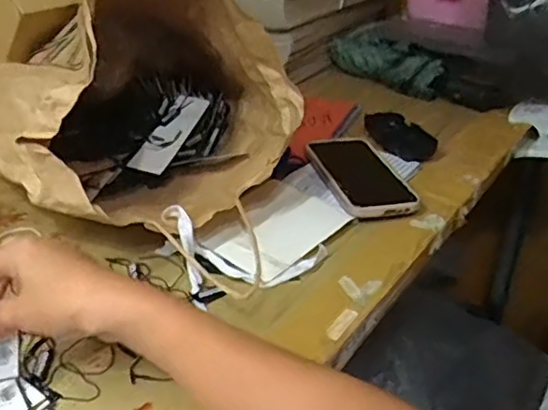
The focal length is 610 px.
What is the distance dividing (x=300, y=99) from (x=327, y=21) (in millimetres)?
408

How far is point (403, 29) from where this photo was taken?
41.17 inches

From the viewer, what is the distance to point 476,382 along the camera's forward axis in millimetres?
1098

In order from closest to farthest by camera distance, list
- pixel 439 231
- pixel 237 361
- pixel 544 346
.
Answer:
pixel 237 361 < pixel 439 231 < pixel 544 346

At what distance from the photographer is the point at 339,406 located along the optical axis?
1.030ft

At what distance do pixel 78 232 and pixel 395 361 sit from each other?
574mm

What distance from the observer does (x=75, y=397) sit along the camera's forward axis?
1.349 ft

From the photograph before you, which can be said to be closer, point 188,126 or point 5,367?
point 5,367

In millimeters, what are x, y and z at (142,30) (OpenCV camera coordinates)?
(-143, -191, 686)

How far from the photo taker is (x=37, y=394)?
405 millimetres

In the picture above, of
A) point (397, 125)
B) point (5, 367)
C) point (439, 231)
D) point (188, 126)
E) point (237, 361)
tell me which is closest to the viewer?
point (237, 361)

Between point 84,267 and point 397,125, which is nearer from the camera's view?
point 84,267

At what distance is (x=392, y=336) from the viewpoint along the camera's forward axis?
3.172 feet

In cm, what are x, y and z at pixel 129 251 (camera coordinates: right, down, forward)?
(-12.8, 4.2, 55.2)

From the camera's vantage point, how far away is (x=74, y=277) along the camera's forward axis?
0.34 meters

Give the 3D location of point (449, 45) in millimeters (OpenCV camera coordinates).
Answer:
(286, -261, 989)

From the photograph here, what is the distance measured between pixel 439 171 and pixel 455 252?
591 millimetres

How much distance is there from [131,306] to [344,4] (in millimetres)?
739

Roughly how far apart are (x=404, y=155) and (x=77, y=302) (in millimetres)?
470

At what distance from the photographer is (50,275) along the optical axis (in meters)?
0.34

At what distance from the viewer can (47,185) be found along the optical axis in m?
0.49

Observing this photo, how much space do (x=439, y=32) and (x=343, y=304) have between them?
64.8 centimetres

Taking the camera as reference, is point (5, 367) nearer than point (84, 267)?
No
